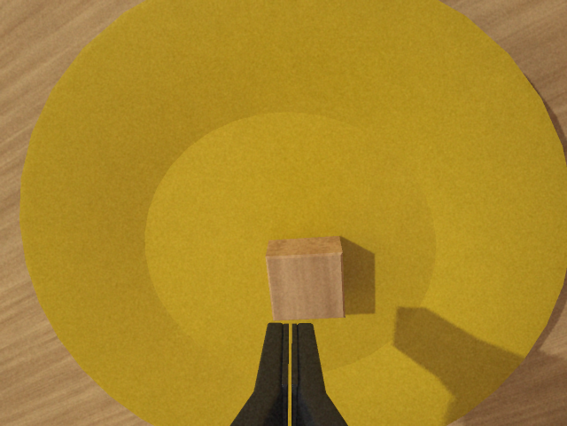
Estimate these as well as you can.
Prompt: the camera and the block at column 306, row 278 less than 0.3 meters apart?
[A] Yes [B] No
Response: [A] Yes

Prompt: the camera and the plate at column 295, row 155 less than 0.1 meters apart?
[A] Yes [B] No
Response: [B] No

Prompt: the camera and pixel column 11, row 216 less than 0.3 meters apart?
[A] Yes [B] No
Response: [A] Yes

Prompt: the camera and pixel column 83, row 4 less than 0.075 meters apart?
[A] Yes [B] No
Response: [B] No

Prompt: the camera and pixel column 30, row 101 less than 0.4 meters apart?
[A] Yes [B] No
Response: [A] Yes

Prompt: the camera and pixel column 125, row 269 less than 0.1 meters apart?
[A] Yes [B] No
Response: [B] No

